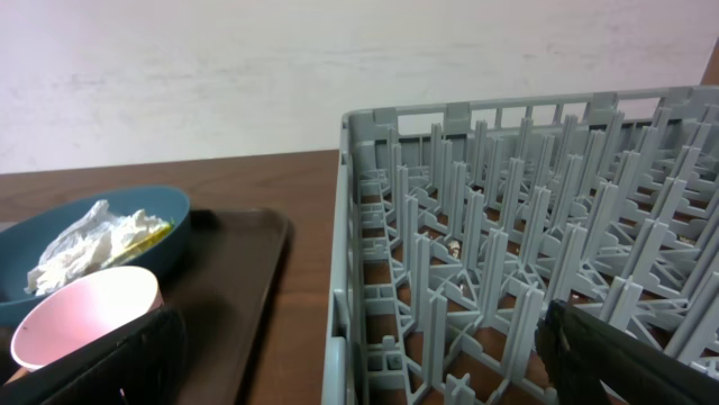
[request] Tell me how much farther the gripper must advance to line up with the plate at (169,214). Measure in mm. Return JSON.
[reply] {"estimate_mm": 301}
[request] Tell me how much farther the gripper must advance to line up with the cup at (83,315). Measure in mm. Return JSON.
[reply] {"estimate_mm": 116}
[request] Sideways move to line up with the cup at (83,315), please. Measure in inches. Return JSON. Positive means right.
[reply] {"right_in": -7.3}
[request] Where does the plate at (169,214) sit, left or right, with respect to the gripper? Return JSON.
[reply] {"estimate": "left"}
